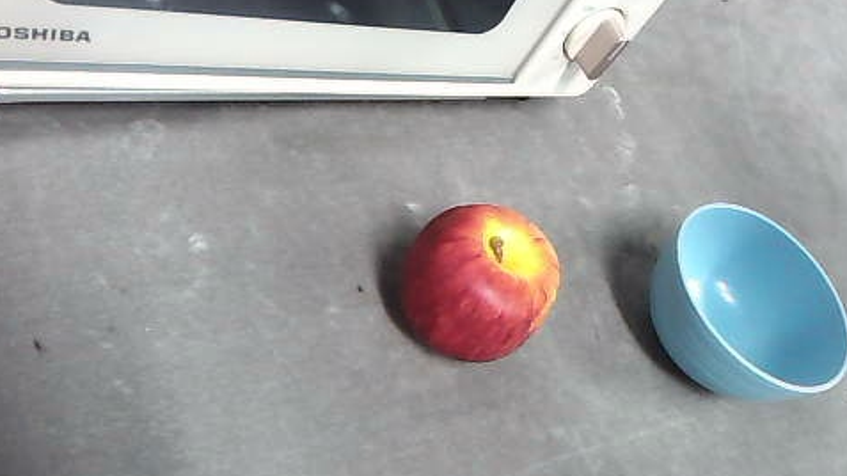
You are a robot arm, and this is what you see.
closer to camera (the red apple at column 482, row 283 vs the blue bowl at column 748, row 301) ... The red apple
spatial distance the red apple at column 482, row 283 to the blue bowl at column 748, row 301 ... 0.23 m
the red apple at column 482, row 283 real width ... 0.07 m
the blue bowl at column 748, row 301 - width ... 0.11 m
